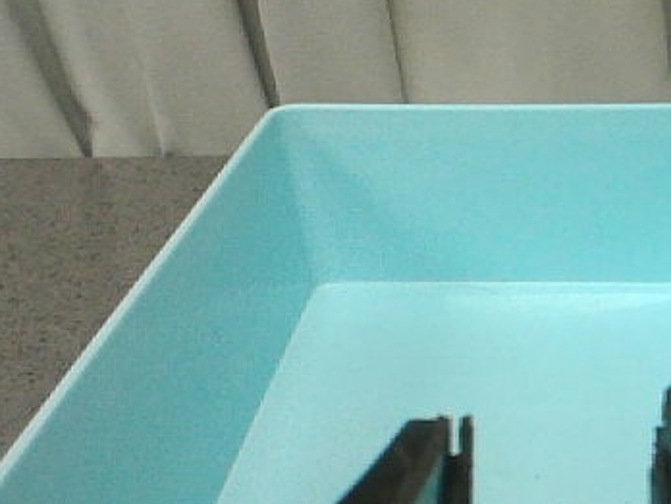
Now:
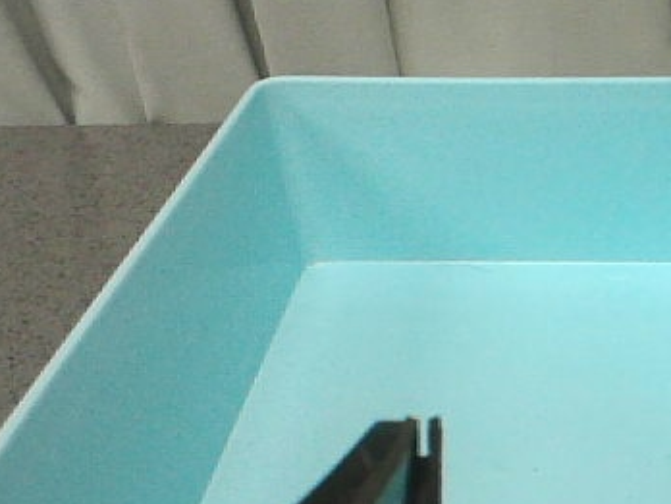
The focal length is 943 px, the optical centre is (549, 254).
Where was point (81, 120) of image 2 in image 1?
[97, 152]
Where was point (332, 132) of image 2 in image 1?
[342, 157]
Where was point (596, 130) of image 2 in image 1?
[596, 154]
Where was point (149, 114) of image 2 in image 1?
[164, 147]
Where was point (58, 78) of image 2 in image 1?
[75, 110]
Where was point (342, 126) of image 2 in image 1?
[351, 151]
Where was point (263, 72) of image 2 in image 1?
[273, 104]
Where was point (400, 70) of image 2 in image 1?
[405, 102]
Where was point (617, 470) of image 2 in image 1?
[617, 478]
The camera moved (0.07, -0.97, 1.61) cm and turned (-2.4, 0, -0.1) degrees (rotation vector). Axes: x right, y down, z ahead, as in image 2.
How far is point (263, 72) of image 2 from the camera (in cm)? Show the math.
Same point in image 1: (273, 104)
Lens distortion: small
Without the rotation = (273, 104) rotated by (2.4, 0, 0.1) degrees = (271, 63)
Disparity in y = 63 - 72 = -9 px, too small to triangulate
Depth by eye ≈ 63.1 cm
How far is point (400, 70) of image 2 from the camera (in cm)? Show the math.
Same point in image 1: (405, 102)
Lens distortion: small
Without the rotation = (405, 102) rotated by (2.4, 0, 0.1) degrees = (404, 61)
Disparity in y = 61 - 70 = -9 px, too small to triangulate
Depth by eye ≈ 63.7 cm
